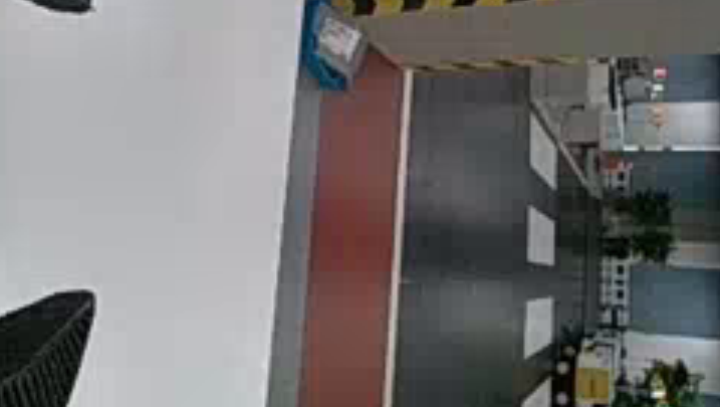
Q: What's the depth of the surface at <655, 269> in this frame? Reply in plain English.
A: The surface at <655, 269> sits about 14.55 m away.
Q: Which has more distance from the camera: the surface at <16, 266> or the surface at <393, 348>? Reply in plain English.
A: The surface at <393, 348>.
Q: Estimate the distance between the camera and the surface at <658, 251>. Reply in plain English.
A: Somewhere near 14.48 m.
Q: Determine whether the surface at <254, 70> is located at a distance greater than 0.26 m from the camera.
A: yes
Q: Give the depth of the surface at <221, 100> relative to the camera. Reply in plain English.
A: Depth: 0.46 m.
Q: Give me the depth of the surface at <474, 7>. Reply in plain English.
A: Somewhere near 2.24 m.
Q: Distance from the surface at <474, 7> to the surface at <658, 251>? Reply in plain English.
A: They're about 13.77 m apart.
